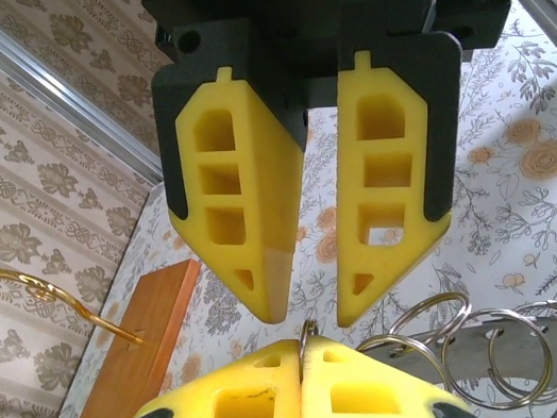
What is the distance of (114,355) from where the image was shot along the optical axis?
0.537 metres

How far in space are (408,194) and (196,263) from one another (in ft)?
1.615

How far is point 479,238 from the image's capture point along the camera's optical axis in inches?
12.34

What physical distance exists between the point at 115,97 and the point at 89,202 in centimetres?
20.4

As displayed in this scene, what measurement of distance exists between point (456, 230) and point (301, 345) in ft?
0.930

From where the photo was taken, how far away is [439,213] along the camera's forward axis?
8.9 cm

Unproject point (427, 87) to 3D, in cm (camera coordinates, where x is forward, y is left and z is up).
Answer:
(8.6, -3.2, 2.6)

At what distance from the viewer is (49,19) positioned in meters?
0.689

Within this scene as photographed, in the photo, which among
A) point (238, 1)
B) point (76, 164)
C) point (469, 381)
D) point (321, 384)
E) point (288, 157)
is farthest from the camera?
point (76, 164)

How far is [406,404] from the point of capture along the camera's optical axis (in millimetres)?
63

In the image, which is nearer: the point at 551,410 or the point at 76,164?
the point at 551,410

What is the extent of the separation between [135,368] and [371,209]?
47.4 cm

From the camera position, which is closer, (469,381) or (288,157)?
(288,157)

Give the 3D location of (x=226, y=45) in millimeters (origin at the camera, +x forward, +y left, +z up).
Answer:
(102, 13, 40)

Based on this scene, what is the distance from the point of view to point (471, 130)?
0.383 meters

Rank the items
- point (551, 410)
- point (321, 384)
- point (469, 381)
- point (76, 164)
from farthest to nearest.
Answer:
point (76, 164), point (469, 381), point (551, 410), point (321, 384)

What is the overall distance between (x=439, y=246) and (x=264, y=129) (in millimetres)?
267

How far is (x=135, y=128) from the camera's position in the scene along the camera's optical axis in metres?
0.843

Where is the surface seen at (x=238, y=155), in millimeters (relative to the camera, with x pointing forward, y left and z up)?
(101, 10, 13)

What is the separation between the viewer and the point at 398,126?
95 mm

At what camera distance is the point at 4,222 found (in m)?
0.638

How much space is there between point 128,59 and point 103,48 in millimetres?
42

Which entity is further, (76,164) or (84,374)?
(76,164)
